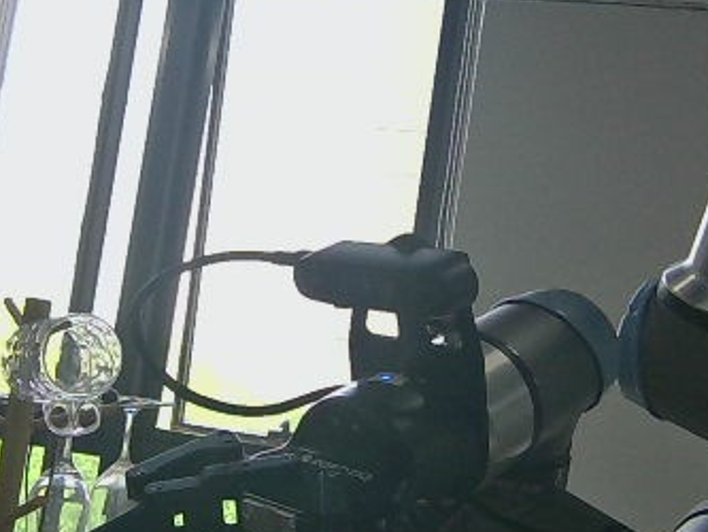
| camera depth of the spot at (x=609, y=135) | 2508 millimeters |
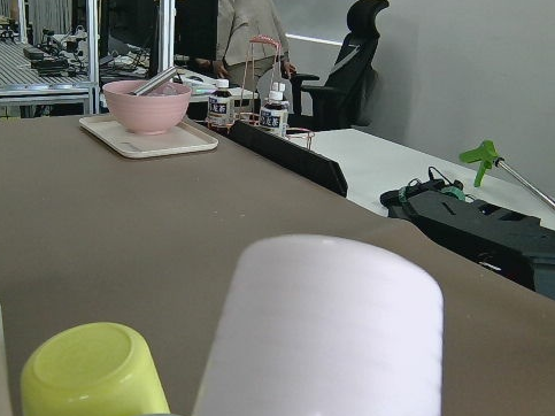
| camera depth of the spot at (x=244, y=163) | 1046 millimeters |
